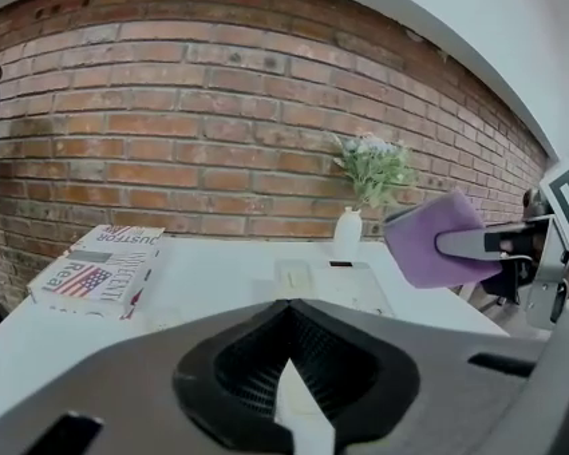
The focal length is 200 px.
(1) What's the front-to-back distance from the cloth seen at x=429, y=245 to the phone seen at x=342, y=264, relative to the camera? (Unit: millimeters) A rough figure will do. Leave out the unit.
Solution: 99
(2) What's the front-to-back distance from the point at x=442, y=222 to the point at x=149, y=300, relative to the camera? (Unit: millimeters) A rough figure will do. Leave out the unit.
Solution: 72
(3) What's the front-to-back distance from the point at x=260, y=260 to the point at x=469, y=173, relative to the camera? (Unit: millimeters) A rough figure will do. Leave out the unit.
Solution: 223
